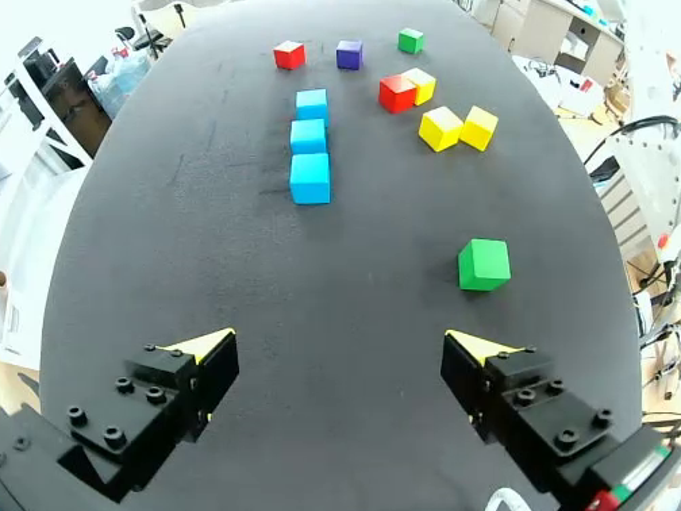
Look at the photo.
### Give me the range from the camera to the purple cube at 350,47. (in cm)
31.6 centimetres

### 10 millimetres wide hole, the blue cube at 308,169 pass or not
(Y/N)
N

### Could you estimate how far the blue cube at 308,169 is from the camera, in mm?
223 millimetres

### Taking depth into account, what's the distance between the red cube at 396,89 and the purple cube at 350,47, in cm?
10.8 centimetres

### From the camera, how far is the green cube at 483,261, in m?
0.184 metres

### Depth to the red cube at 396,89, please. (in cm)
27.3 centimetres

